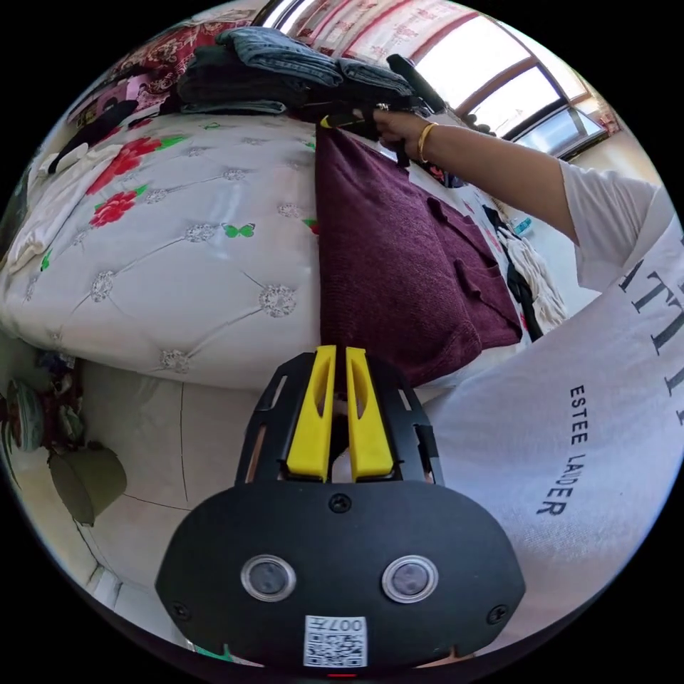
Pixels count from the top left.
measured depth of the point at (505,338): 41 cm
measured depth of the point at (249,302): 19 cm
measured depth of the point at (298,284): 22 cm
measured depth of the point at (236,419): 90 cm
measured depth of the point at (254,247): 21 cm
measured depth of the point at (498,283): 48 cm
